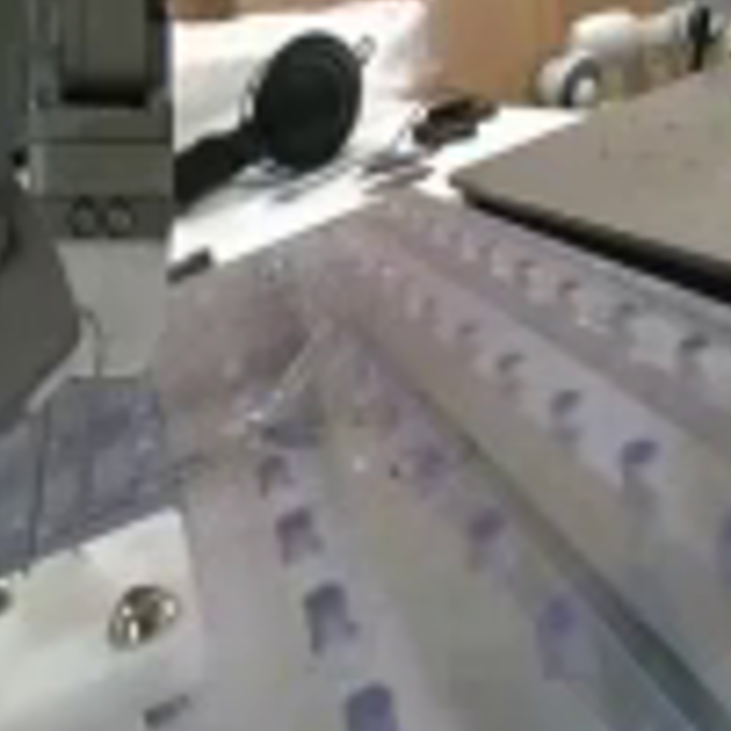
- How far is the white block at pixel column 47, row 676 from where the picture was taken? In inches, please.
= 5.3
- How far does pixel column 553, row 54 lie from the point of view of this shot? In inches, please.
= 108.3
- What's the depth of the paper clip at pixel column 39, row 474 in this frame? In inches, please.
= 9.0
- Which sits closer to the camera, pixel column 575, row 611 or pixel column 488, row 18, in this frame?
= pixel column 575, row 611
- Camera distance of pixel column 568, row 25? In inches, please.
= 112.8
